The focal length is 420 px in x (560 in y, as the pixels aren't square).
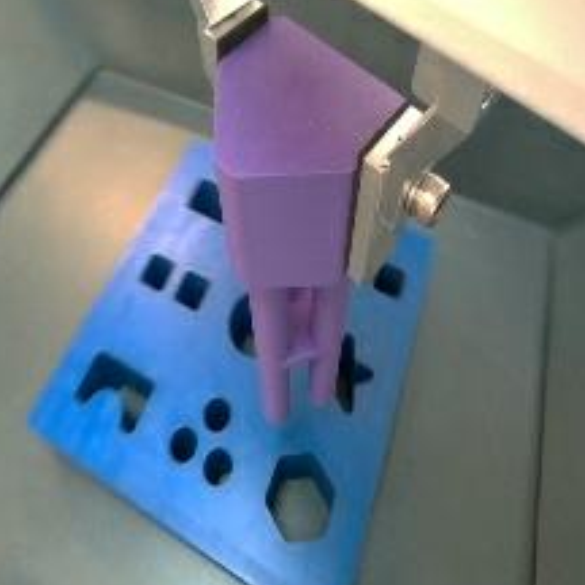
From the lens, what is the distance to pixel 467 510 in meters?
0.310

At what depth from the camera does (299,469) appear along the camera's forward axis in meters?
0.300

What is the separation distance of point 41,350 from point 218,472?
186 millimetres

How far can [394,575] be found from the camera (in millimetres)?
293

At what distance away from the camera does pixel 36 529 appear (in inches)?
11.92

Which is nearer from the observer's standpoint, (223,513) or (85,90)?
(223,513)

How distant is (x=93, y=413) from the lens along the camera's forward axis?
28.6 cm

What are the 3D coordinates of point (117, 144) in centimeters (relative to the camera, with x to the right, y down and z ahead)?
(-19.4, -12.4, 46.1)

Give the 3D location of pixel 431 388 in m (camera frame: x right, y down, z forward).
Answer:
(0.113, 0.058, 0.347)

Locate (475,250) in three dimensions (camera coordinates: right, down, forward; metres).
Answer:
(0.172, -0.030, 0.402)

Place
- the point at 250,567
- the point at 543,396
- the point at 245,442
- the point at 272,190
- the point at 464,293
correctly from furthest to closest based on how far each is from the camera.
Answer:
1. the point at 464,293
2. the point at 543,396
3. the point at 245,442
4. the point at 250,567
5. the point at 272,190

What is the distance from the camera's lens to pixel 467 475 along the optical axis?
31.9 centimetres

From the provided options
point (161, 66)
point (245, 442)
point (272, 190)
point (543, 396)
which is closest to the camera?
point (272, 190)

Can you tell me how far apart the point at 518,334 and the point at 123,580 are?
343 millimetres

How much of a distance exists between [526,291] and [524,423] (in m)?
0.096

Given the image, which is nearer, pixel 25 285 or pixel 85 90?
pixel 25 285

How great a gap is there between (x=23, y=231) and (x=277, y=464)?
322 mm

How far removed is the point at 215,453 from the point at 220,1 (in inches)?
8.44

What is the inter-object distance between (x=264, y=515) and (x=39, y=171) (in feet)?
1.232

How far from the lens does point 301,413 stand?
28.7 cm

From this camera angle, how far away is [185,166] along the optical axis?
1.240ft

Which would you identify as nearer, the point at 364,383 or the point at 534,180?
the point at 364,383

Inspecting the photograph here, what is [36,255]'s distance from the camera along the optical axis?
401 mm
